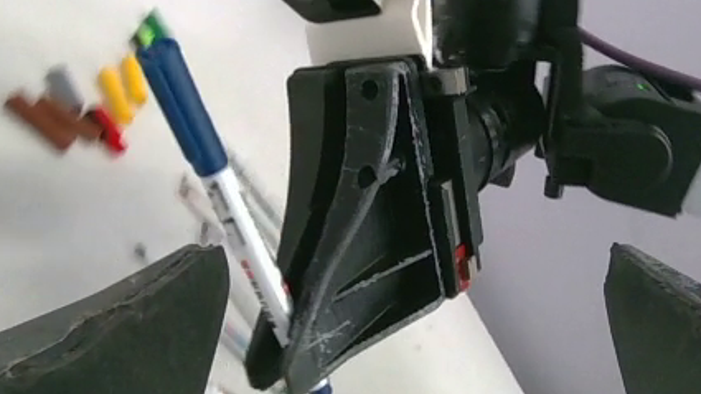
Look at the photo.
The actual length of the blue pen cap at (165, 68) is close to 0.04 meters.
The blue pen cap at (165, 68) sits 0.18 meters from the camera.
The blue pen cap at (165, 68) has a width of 0.01 meters.
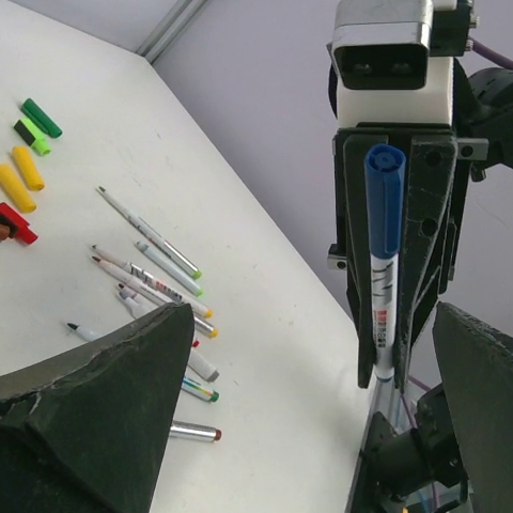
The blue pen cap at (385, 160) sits 0.13 meters from the camera.
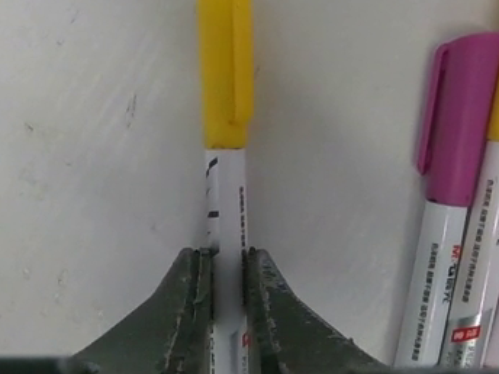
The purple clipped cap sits 0.13 meters from the camera.
